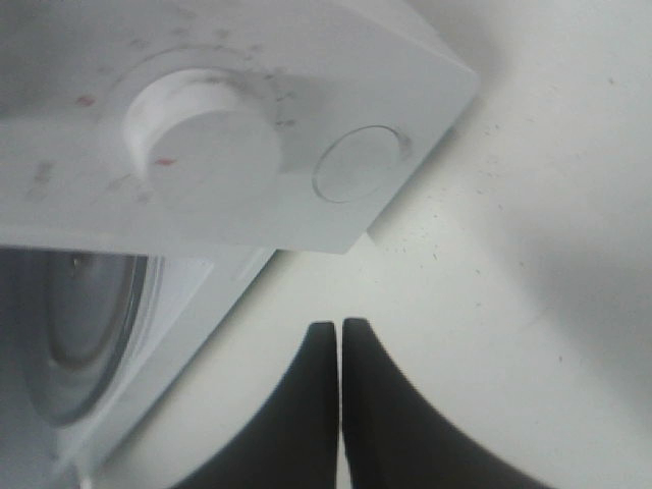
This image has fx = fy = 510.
Measured from the camera, the surface at [273, 463] is 64 mm away.
In this image, the depth of the surface at [632, 464] is roughly 145 mm.
As far as I can tell, the surface at [305, 140] is 152 mm from the camera.
The depth at the surface at [333, 430] is 82 mm.
Between the surface at [9, 46] and the surface at [613, 243], the one that lies farther from the camera is the surface at [613, 243].
Seen from the camera, the surface at [415, 411] lies at a depth of 83 mm.
